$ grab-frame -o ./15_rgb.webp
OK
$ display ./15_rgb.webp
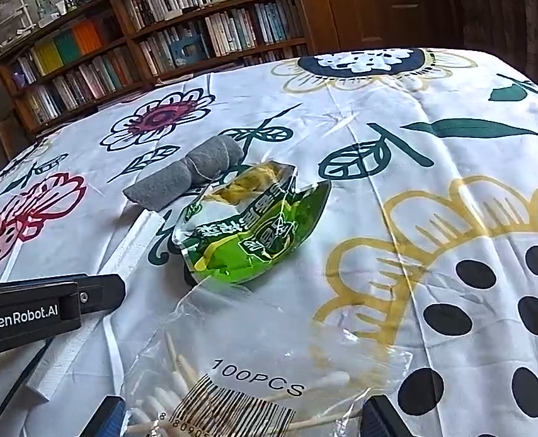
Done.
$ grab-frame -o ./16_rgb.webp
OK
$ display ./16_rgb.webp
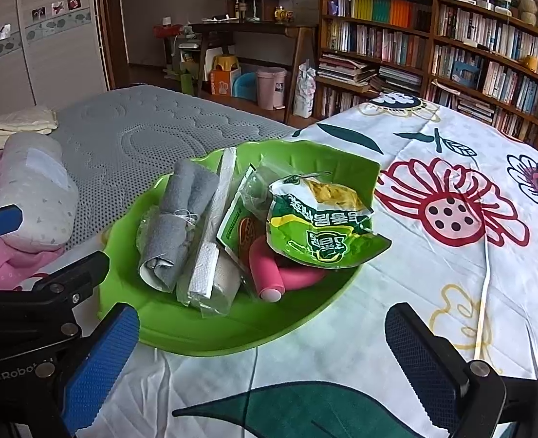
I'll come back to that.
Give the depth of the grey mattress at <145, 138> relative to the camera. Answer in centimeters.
112
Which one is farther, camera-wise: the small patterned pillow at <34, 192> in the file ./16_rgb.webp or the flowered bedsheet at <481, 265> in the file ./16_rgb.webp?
small patterned pillow
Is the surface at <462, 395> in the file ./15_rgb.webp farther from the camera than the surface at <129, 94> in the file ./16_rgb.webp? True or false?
false
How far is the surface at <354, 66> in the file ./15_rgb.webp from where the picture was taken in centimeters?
43
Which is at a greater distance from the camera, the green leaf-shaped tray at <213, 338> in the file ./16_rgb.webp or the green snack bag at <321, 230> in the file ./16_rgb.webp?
green snack bag
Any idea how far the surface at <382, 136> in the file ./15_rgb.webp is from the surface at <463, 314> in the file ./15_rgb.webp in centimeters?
17
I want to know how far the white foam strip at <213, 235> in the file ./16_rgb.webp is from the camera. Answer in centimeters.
18
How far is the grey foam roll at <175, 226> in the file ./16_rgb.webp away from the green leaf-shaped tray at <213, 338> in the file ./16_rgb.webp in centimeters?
7
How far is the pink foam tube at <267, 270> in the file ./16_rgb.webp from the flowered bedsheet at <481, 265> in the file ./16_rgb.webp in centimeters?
20
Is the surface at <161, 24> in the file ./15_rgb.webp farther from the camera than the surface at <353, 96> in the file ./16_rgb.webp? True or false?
false
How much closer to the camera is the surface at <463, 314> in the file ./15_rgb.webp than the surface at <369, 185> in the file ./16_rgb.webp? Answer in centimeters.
11
